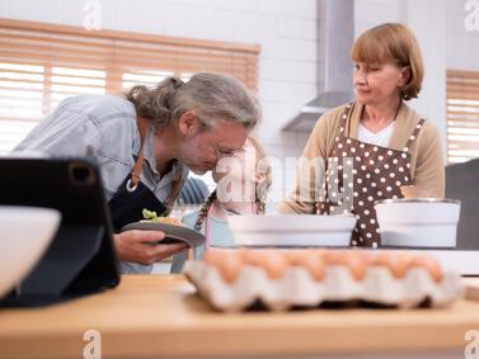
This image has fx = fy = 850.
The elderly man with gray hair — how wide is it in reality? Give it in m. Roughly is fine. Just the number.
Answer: 0.4
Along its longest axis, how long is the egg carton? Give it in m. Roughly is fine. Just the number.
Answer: 0.3
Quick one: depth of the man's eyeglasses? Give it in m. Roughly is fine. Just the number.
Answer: 2.2
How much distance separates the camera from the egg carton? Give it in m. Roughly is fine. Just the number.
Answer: 1.0
